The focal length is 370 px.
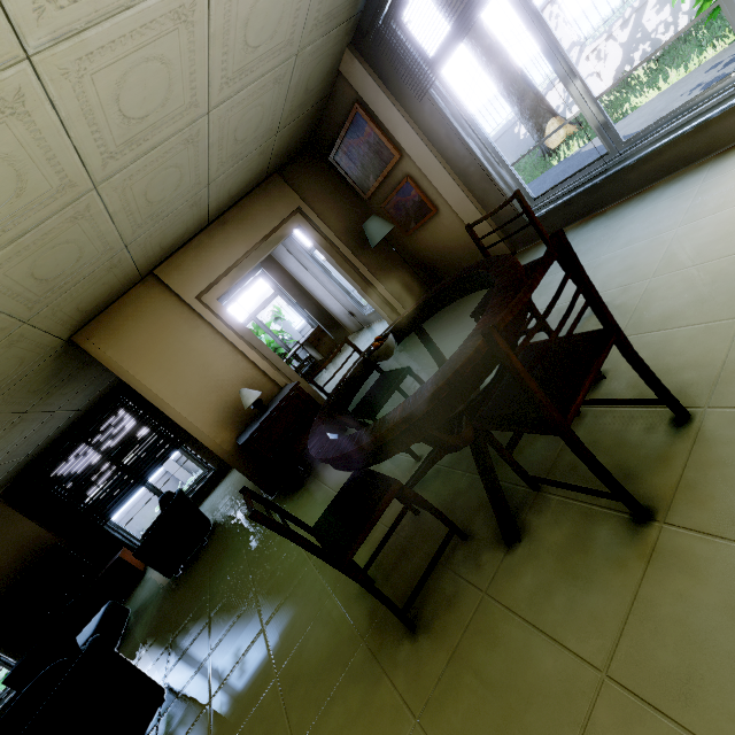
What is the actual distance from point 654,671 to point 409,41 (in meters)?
4.36

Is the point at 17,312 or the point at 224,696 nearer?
the point at 224,696

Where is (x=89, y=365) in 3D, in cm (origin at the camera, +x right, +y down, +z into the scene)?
(-379, -2, 501)

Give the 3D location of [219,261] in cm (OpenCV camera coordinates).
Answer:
(-179, -129, 446)

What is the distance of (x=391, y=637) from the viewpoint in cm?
169

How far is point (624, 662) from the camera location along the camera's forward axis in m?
1.04

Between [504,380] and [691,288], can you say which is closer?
[504,380]

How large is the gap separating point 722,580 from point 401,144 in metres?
4.50

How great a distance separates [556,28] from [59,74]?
10.5 metres

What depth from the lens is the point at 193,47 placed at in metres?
2.16

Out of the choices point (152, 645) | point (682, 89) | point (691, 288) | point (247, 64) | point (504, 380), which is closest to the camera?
point (504, 380)

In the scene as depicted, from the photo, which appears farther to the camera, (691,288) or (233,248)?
(233,248)

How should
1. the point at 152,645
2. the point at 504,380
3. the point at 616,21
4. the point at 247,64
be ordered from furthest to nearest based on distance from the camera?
the point at 616,21, the point at 152,645, the point at 247,64, the point at 504,380

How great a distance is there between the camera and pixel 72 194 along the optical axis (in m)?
2.31

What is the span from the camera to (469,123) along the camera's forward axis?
11.8 feet

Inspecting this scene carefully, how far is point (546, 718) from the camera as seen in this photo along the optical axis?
108 centimetres

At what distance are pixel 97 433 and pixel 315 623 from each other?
6.97 m

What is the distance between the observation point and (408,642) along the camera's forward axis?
161cm

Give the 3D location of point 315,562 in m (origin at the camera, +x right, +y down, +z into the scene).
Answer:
(-0.38, 1.41, 2.66)

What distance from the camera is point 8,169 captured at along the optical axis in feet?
6.01

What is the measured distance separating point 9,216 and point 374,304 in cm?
388

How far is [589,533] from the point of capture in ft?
4.50

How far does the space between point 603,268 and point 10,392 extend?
219 inches
